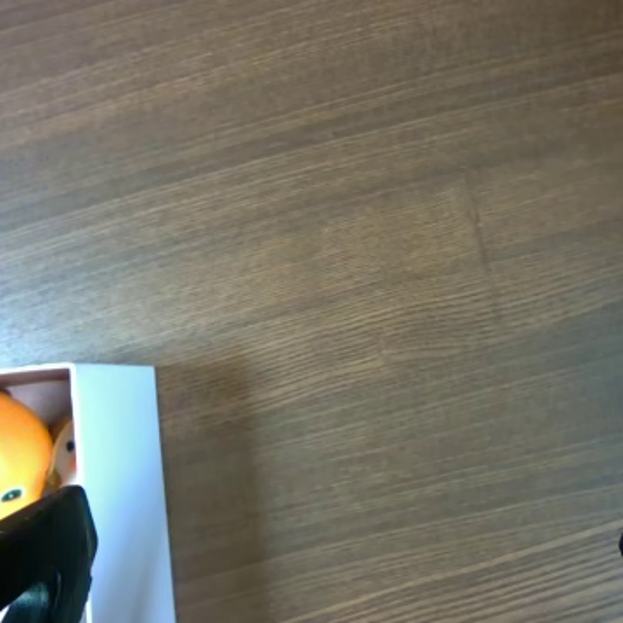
[INFO] claw tip to the box at <106, 395> distance: 0.218 m.
